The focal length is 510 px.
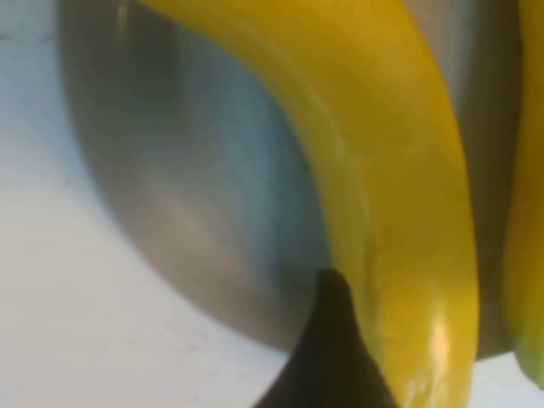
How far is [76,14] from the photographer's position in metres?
0.14

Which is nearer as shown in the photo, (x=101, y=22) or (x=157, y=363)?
(x=101, y=22)

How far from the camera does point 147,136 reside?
15.9 centimetres

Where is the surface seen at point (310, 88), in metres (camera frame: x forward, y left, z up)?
(0.120, -0.009, 0.029)

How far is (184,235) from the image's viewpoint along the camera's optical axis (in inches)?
6.79

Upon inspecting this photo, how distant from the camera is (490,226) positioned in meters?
0.17

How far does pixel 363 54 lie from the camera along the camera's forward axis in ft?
0.38

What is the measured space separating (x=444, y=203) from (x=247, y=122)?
64 mm

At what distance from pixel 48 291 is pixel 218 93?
0.305ft

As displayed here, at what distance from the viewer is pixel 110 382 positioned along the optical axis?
19.9 cm

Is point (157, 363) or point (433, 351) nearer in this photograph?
point (433, 351)

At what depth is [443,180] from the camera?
128mm

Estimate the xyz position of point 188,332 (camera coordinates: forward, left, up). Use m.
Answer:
(0.192, 0.031, -0.044)

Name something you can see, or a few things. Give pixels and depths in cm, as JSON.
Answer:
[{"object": "larger banana", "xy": [399, 170], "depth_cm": 12.5}]

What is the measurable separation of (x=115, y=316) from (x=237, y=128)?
0.08 m

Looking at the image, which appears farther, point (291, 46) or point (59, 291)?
point (59, 291)

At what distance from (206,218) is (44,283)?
6.2 cm

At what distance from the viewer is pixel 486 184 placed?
0.552 ft
